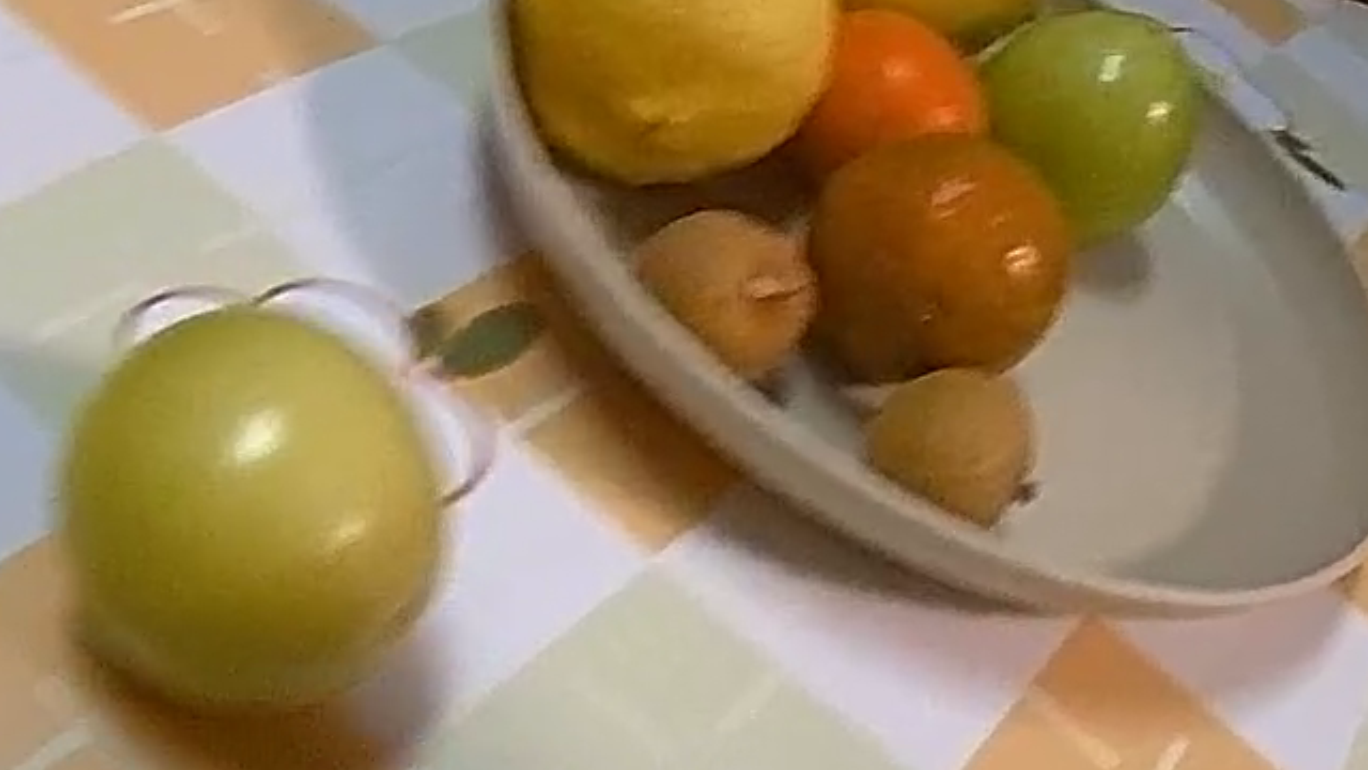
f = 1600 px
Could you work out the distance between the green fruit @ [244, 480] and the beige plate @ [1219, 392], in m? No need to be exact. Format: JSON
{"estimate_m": 0.22}
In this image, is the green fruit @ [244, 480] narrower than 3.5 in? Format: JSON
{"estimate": true}
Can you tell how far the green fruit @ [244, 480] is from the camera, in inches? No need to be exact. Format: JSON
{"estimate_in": 7}
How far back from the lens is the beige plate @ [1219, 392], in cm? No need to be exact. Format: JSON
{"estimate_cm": 32}
